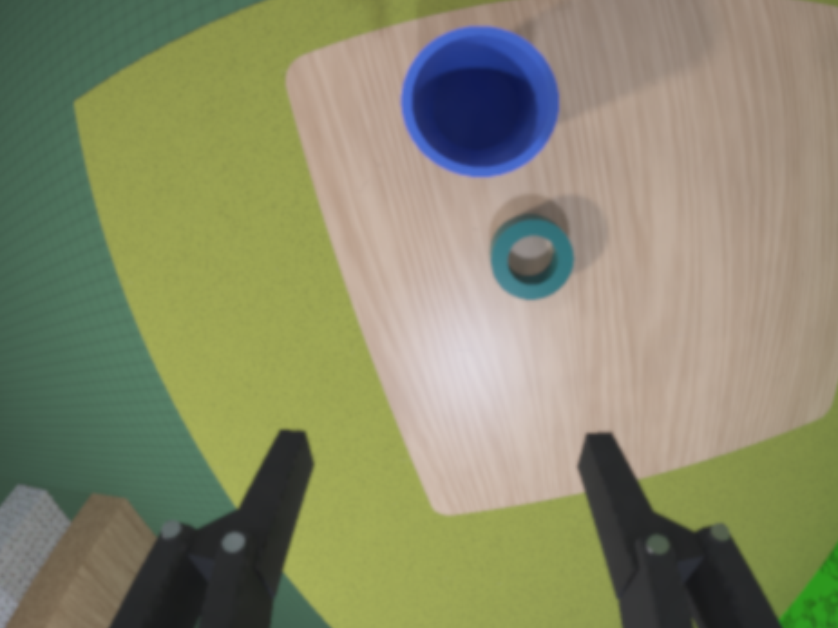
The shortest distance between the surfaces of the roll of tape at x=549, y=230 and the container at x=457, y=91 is 4.1 cm.
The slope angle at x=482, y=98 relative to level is 0 deg.
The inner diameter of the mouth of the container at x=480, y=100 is 5.8 cm.
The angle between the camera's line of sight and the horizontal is 65 deg.
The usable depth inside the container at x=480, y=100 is 7.8 cm.
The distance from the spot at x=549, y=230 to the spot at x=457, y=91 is 10.1 cm.
